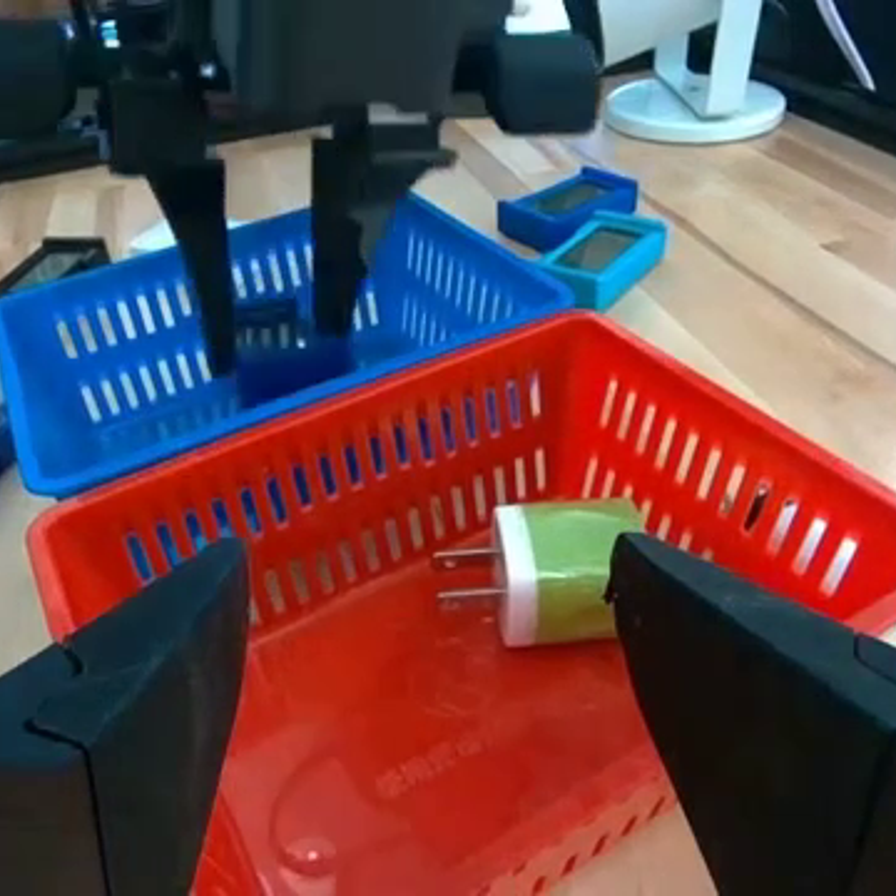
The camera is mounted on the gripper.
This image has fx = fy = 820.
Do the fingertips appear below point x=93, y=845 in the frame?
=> No.
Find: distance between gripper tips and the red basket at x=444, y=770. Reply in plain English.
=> Around 0.093 m, I'd say.
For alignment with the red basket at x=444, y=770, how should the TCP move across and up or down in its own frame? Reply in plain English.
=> Shift 0.005 m right and 0.077 m down.
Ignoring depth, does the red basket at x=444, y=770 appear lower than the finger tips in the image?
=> Yes.
